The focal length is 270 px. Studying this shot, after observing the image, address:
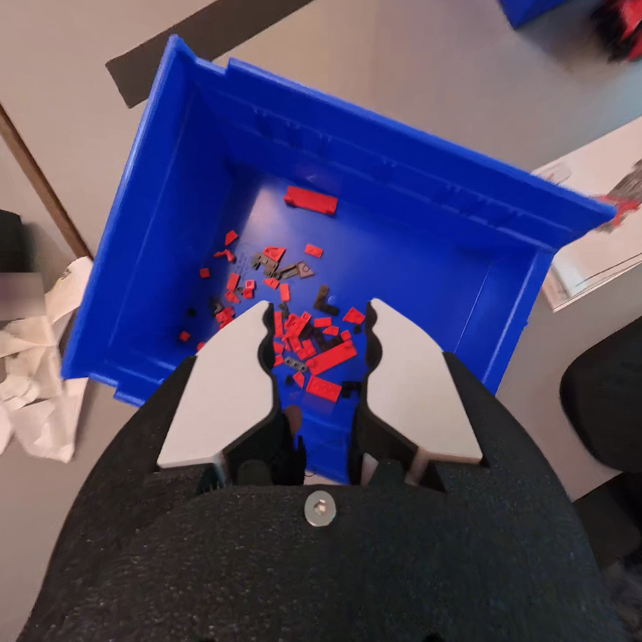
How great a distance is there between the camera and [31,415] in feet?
0.778

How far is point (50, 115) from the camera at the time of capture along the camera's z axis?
0.860ft

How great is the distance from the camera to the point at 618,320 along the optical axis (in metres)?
0.273

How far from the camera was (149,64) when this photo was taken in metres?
0.263

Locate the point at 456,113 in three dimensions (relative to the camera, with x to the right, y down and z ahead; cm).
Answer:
(13.5, -20.6, 26.8)

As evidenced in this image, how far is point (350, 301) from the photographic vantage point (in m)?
0.262

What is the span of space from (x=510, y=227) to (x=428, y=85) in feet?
0.588

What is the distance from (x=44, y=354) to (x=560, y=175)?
0.514 metres

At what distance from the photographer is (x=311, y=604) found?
1.55 inches

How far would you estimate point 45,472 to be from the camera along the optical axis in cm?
25.4

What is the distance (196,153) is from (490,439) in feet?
0.804

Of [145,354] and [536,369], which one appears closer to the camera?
[145,354]

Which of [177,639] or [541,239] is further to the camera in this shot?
[541,239]

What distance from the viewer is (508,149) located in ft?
0.883

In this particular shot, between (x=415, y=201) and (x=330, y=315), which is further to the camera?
(x=330, y=315)

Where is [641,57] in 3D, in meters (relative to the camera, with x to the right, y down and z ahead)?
(0.319, -0.262, 0.269)

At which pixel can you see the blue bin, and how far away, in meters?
(174,222), 0.204 meters

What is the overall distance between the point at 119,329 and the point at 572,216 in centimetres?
31.3
